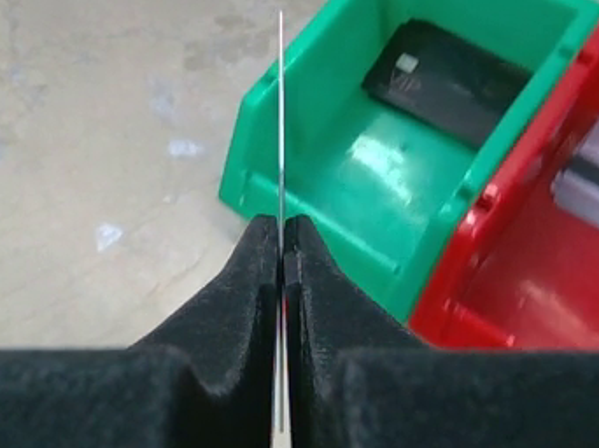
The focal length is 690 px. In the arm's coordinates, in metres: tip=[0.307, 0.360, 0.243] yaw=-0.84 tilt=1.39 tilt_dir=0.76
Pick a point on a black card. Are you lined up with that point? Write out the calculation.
Black card: pixel (433, 76)
Going straight down, the gripper lands at: (358, 399)
Gap right in the image: about 0.054 m
Gap up in the image: about 0.179 m
Image right, in the arm's axes = (cos(yaw), sin(yaw)) = (cos(-0.84), sin(-0.84)) = (0.667, -0.745)
Image up, in the arm's axes = (-sin(yaw), cos(yaw)) = (0.745, 0.667)
Move = gap right * image right + gap up * image up = 0.054 * (0.667, -0.745) + 0.179 * (0.745, 0.667) = (0.169, 0.079) m
New position = tip + move = (0.307, 0.360) + (0.169, 0.079) = (0.476, 0.439) m
Distance to move = sqrt(0.169^2 + 0.079^2) = 0.187 m
Lined up (within 0.02 m)? 0.187 >= 0.02, so no
